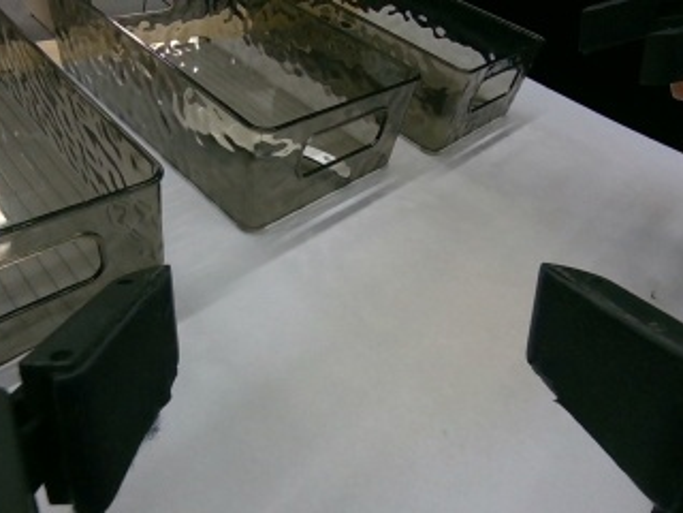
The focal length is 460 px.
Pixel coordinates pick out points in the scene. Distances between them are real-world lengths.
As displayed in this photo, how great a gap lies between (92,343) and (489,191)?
1.193 ft

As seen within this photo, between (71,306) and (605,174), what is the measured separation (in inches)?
18.02

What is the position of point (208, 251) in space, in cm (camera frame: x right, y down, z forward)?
(-8.0, -0.3, 27.5)

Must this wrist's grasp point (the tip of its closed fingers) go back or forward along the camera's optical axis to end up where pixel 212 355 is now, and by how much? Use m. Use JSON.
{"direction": "forward", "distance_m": 0.115}

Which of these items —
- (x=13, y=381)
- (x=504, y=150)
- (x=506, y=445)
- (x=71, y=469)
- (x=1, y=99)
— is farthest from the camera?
(x=504, y=150)

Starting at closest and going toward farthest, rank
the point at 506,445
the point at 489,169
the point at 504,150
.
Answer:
the point at 506,445 < the point at 489,169 < the point at 504,150

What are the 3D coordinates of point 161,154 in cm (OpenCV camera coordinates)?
(-12.9, -7.3, 32.5)

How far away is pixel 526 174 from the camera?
0.418 metres

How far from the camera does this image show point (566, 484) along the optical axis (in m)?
0.225

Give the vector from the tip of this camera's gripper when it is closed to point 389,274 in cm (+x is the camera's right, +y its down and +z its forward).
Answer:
(2.6, 0.4, 18.1)

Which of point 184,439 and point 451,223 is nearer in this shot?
point 184,439

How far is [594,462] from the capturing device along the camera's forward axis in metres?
0.235

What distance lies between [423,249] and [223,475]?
0.191 metres

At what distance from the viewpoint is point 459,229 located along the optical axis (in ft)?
1.121

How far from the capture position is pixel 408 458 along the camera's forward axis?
0.216 m

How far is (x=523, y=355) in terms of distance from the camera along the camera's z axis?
27.3 cm

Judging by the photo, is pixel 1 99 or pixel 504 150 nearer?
pixel 1 99

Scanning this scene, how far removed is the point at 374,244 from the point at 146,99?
0.182 m

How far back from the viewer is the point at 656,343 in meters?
0.071

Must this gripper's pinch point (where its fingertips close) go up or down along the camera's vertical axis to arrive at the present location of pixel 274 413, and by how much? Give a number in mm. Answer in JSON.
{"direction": "down", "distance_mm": 66}

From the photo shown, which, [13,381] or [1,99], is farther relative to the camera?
[1,99]

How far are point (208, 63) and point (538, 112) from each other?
1.161ft

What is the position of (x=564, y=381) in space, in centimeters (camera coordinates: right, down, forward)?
(4.2, 2.4, 9.0)

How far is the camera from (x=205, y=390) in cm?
21.6

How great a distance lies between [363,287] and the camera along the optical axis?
283 millimetres

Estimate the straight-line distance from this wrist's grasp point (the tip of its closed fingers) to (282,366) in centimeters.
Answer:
13.3

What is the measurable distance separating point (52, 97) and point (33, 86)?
3.6 cm
